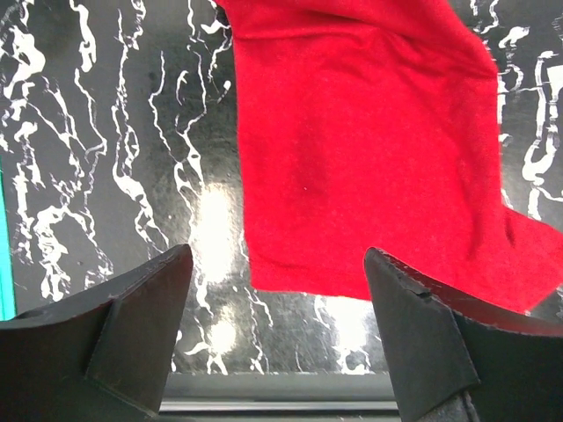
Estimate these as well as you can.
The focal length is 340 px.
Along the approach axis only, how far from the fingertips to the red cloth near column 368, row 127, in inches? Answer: 6.0 inches
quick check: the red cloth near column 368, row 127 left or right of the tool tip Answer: right
